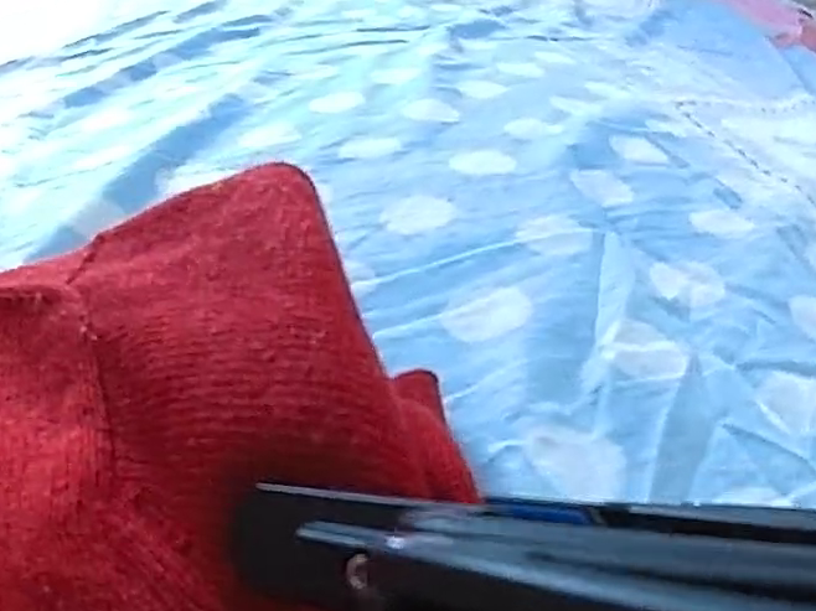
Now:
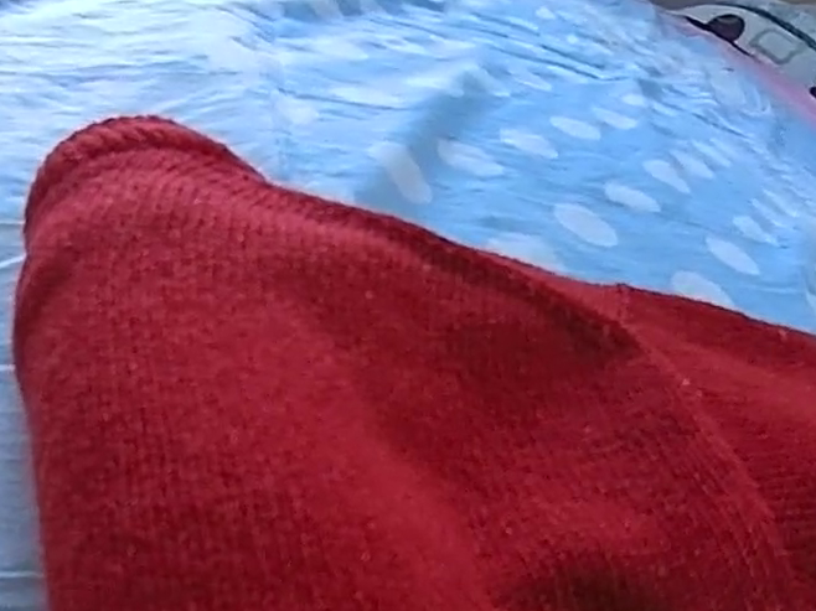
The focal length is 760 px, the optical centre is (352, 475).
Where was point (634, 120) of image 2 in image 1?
[419, 69]
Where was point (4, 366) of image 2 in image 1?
out of view
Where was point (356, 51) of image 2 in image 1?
[124, 115]
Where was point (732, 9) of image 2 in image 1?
out of view
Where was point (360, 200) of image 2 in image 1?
[40, 261]
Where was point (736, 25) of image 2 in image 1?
out of view
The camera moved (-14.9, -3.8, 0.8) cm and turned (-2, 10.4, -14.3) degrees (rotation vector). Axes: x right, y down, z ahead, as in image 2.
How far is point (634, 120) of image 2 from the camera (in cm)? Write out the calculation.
In image 1: (419, 69)
Lens distortion: too large to triangulate
Estimated depth ≈ 42.9 cm
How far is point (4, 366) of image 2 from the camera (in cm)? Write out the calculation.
In image 1: out of view, so can't triangulate
Estimated depth ≈ 15.8 cm
